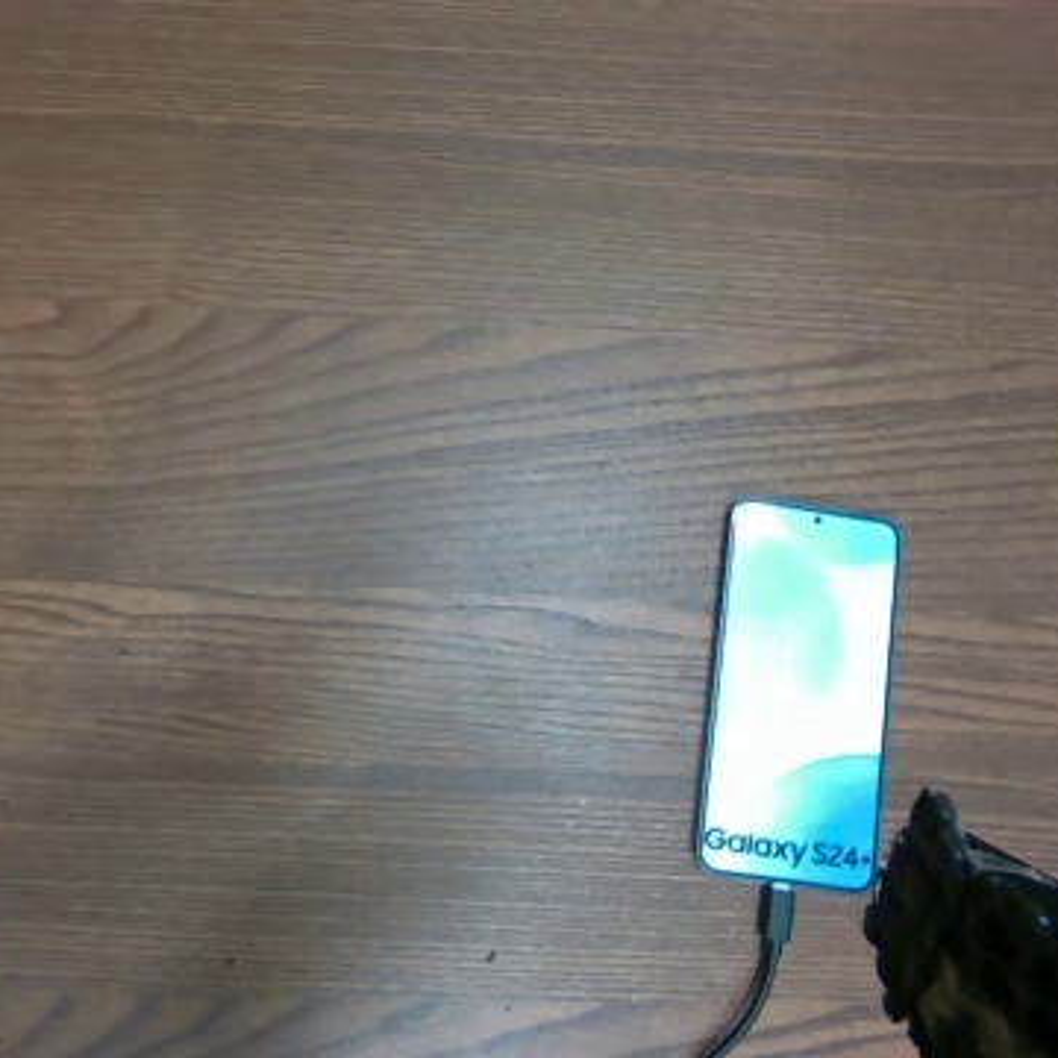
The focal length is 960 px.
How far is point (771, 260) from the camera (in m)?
0.440
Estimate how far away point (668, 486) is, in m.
0.419
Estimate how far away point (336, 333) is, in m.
0.419
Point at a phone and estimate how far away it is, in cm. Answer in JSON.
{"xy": [792, 780], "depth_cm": 39.5}
